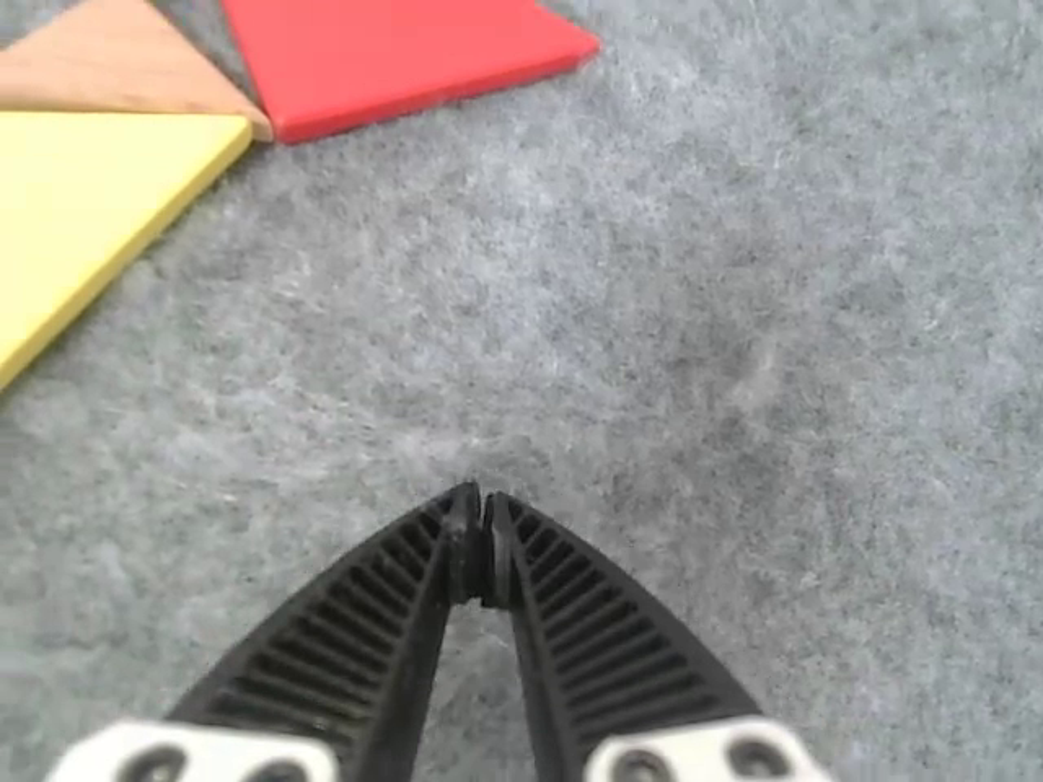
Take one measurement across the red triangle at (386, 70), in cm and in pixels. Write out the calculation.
True size ≈ 6.2 cm
Edges: (250, 70), (564, 70)
Size in pixels = 564 - 250 = 314 px
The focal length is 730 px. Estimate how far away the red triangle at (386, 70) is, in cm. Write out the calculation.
Distance = focal length · true size / size in pixels = 730 · 6.2 / 314 = 14.4 cm
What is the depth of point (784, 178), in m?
0.172
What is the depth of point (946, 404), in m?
0.177
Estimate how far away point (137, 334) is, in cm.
12.8
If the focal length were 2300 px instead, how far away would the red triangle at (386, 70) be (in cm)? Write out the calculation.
Distance = focal length · true size / size in pixels = 2300 · 6.2 / 314 = 45.4 cm
